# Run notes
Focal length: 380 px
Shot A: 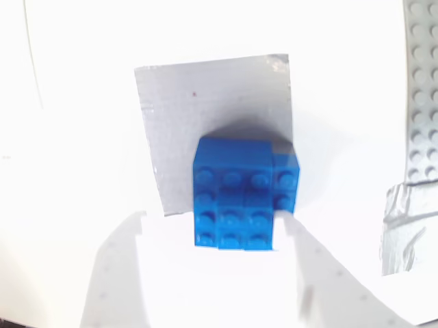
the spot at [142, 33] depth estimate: 11 cm.
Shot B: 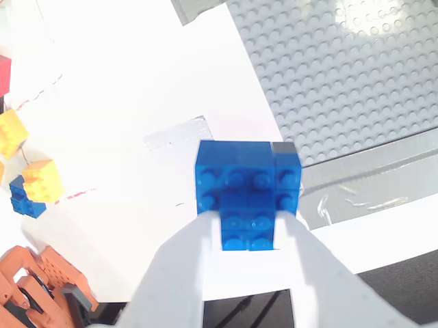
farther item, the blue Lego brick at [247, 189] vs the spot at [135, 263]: The spot at [135, 263].
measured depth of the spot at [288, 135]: 23 cm.
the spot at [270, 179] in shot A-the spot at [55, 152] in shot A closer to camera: The spot at [270, 179] in shot A.
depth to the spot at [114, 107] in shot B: 26 cm.
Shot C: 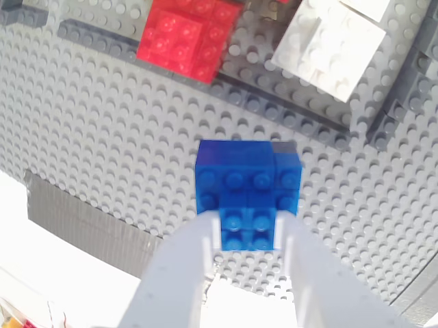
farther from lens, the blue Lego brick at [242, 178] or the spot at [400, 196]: The spot at [400, 196].
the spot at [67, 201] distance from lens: 21 cm.
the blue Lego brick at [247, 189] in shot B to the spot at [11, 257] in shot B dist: 34 cm.
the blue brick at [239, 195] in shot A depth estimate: 11 cm.
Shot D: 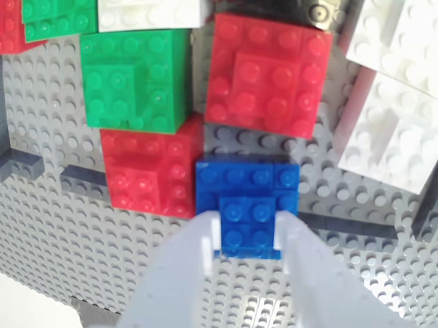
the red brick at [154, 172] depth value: 11 cm.
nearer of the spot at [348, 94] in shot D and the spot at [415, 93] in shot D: The spot at [415, 93] in shot D.
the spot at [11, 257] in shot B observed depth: 31 cm.
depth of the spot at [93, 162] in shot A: 13 cm.
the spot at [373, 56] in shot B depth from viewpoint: 20 cm.
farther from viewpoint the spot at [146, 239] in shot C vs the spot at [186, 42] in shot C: The spot at [146, 239] in shot C.
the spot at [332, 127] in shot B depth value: 22 cm.
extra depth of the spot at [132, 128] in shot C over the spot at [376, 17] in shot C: 6 cm.
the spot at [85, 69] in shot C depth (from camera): 17 cm.
